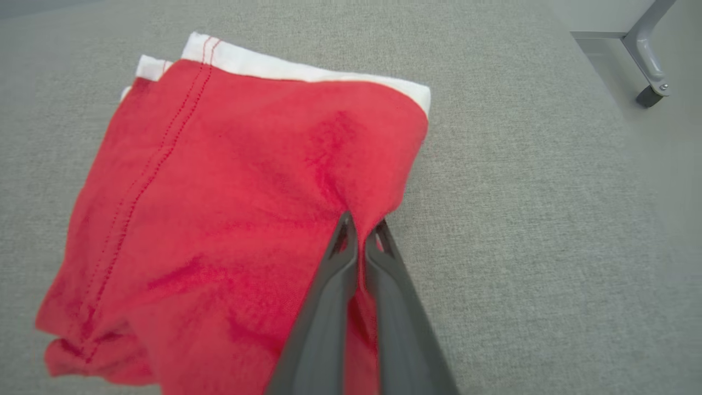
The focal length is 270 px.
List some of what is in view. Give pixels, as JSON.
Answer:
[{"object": "caster", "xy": [649, 52]}, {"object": "garment", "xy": [231, 208]}]

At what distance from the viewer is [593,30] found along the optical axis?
2.176 ft

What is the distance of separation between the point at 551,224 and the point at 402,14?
0.211 metres

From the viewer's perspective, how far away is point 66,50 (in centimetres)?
22.9

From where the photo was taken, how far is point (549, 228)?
0.157 metres

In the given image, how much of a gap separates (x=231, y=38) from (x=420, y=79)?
162 mm

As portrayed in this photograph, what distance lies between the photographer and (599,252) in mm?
152

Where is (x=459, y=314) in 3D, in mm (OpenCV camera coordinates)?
(57, 61, 139)

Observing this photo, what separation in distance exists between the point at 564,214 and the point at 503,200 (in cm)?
3.8

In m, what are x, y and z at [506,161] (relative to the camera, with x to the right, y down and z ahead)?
(0.102, -0.023, 0.174)

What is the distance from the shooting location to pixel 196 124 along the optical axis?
0.130 m

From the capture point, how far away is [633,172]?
0.176 metres

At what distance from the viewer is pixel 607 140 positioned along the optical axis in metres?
0.186

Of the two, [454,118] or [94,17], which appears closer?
[454,118]

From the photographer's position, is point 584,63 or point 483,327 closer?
point 483,327

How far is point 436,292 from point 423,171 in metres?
0.072

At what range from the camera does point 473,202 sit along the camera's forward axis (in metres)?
0.162

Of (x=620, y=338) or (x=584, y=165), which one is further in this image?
(x=584, y=165)
